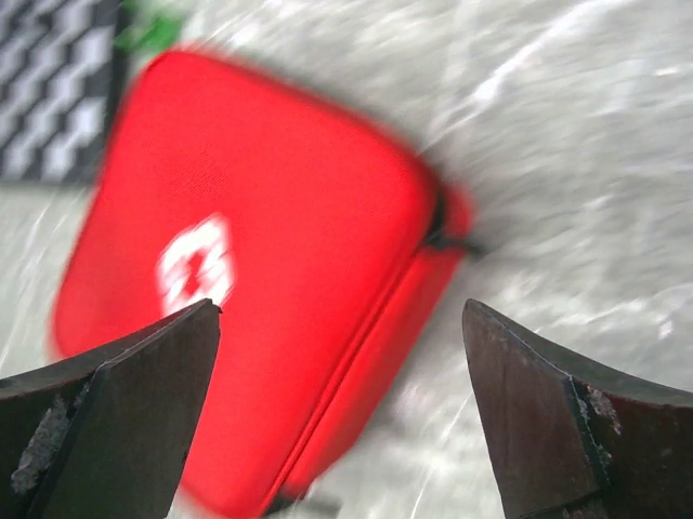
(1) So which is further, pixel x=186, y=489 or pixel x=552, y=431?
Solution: Pixel x=186, y=489
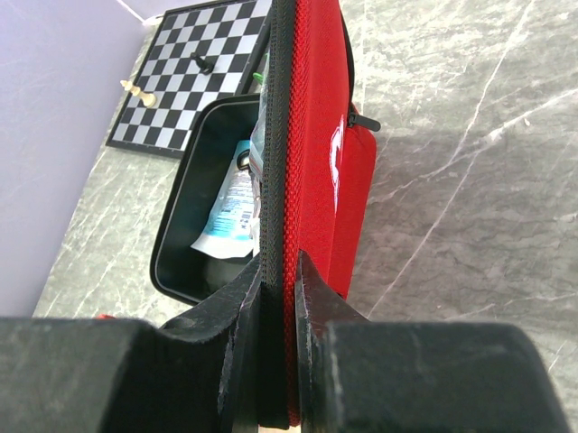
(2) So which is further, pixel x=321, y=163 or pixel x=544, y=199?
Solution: Pixel x=544, y=199
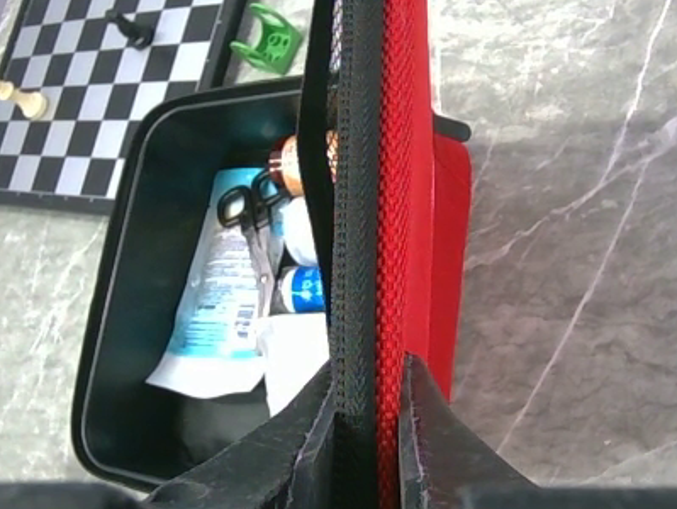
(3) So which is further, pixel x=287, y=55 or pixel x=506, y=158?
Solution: Pixel x=287, y=55
